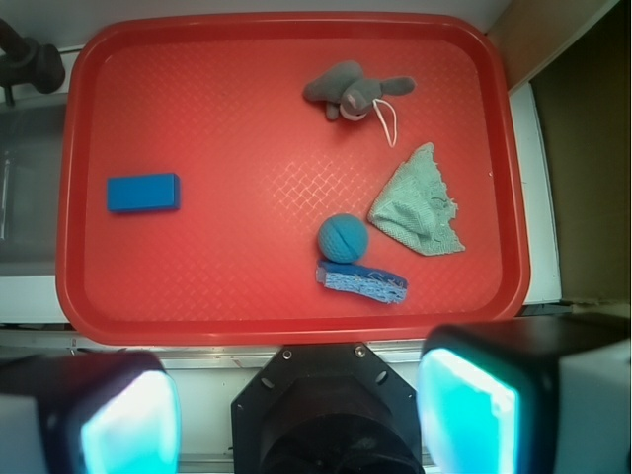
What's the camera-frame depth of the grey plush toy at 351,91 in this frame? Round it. Around 26 cm.
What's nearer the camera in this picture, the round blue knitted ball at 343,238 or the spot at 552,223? The round blue knitted ball at 343,238.
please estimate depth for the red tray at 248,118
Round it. Around 29 cm.
